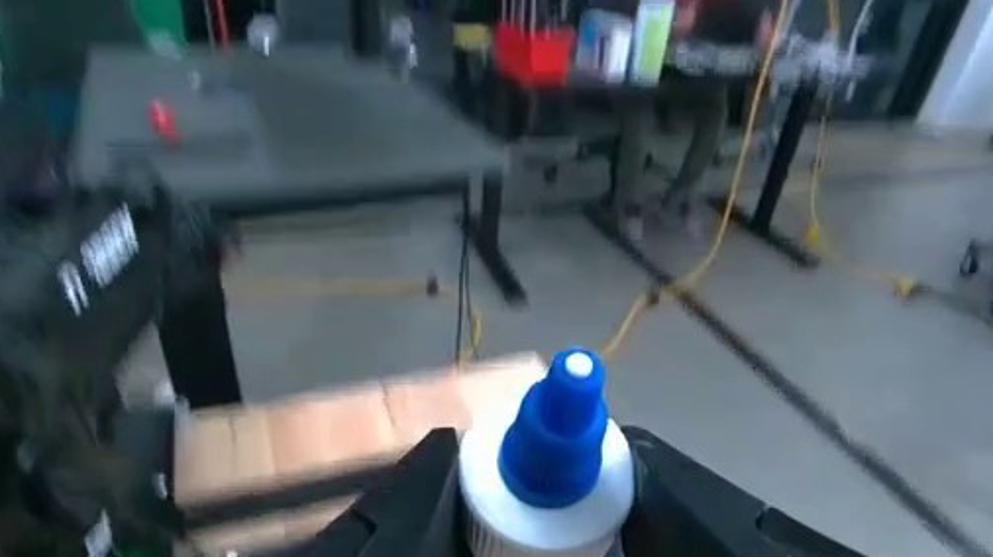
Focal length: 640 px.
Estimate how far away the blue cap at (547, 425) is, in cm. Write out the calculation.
Physical span ≈ 1.2 cm
Endpoints: (515, 421), (606, 434)
Span in pixels = sqrt((606 - 515)^2 + (434 - 421)^2) = 92 px
Distance from the camera = focal length * physical span / span in pixels = 640 * 1.2 / 92 = 8.3 cm
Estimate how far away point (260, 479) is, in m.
0.51
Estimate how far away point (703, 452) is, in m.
1.83
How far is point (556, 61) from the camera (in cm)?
239.7
